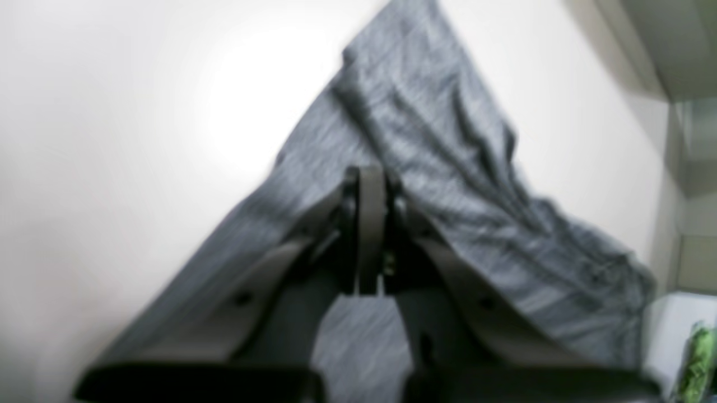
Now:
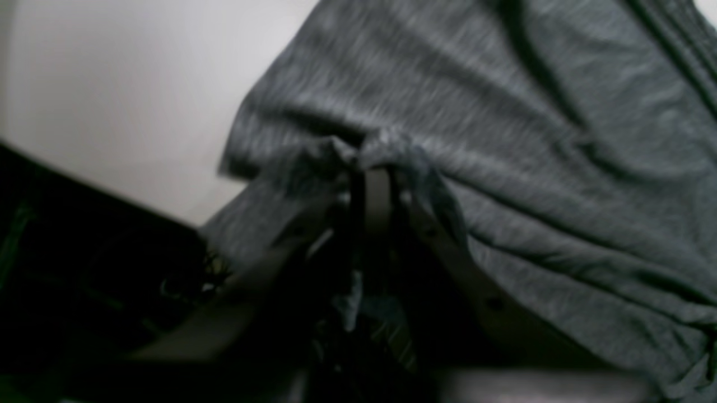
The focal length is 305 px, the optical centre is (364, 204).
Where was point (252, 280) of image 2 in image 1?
on the gripper
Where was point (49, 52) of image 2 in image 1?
out of view
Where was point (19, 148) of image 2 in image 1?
out of view
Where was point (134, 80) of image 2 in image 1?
out of view
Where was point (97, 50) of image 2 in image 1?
out of view
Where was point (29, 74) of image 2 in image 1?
out of view
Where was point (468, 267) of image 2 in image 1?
on the gripper
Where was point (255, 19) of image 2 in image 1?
out of view
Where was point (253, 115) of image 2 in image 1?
out of view
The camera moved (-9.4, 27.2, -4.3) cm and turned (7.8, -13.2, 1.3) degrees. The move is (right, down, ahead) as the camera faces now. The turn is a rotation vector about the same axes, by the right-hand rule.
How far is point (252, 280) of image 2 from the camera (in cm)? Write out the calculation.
Match in image 1: it moves with the camera, so can't triangulate
Depth: about 6.8 cm
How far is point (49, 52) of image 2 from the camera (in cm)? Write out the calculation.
Match in image 1: out of view, so can't triangulate
Depth: about 13.3 cm
